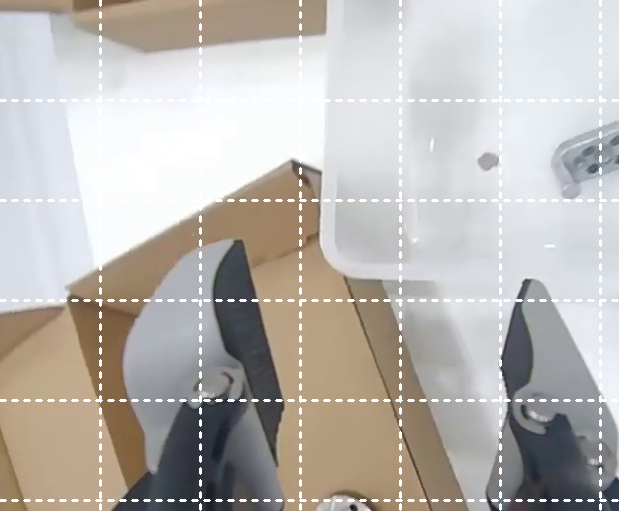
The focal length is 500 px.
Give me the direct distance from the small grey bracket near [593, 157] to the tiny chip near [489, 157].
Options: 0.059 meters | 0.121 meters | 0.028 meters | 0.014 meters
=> 0.059 meters
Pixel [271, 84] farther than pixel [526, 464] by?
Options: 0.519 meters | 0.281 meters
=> 0.281 meters
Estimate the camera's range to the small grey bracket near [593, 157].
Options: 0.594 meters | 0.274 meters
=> 0.274 meters
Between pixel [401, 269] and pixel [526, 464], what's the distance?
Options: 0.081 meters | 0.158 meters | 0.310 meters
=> 0.158 meters
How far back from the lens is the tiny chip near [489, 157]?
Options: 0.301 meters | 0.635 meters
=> 0.301 meters
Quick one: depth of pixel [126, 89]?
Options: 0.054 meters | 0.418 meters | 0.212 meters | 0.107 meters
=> 0.418 meters
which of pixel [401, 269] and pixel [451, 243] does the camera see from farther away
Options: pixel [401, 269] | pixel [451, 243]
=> pixel [451, 243]
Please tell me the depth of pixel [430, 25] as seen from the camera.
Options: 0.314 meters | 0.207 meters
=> 0.314 meters
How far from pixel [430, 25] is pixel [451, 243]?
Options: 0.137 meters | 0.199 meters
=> 0.137 meters
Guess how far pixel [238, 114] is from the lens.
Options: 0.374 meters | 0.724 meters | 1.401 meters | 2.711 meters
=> 0.374 meters
